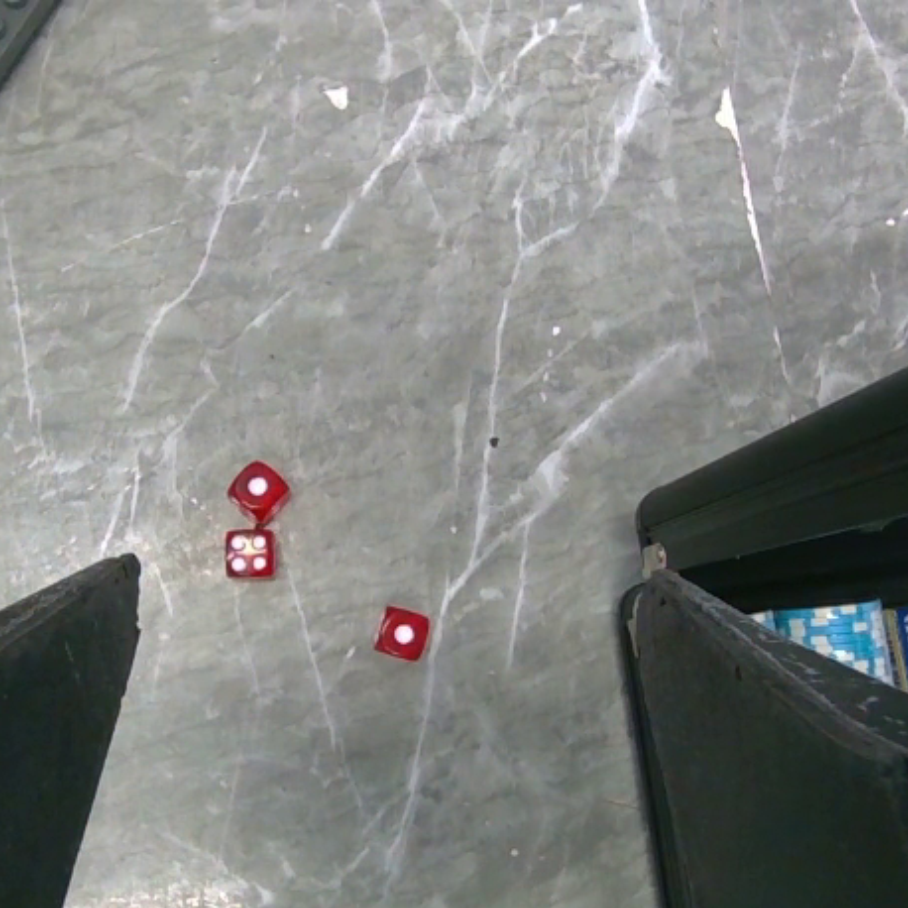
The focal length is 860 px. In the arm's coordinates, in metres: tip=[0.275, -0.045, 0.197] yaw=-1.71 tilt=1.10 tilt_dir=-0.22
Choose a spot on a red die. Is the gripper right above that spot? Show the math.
Red die: pixel (401, 639)
Going straight down, the gripper lands at: (330, 622)
Error right in the picture ≈ 0.026 m
Error up in the picture ≈ -0.006 m
Picture right, in the arm's axes = (cos(yaw), sin(yaw)) = (cos(-1.71), sin(-1.71)) = (-0.139, -0.990)
Picture up, in the arm's axes = (-sin(yaw), cos(yaw)) = (0.990, -0.139)
Move = error right × picture right + error up × picture up = 0.026 × (-0.139, -0.990) + (-0.006) × (0.990, -0.139) = (-0.010, -0.025) m
Goal = tip + move = (0.275, -0.045) + (-0.010, -0.025) = (0.265, -0.070) m
Length of the move = √((-0.010)² + (-0.025)²) = 0.027 m
Lined up (within 0.02 m)? 0.027 ≥ 0.02, so no
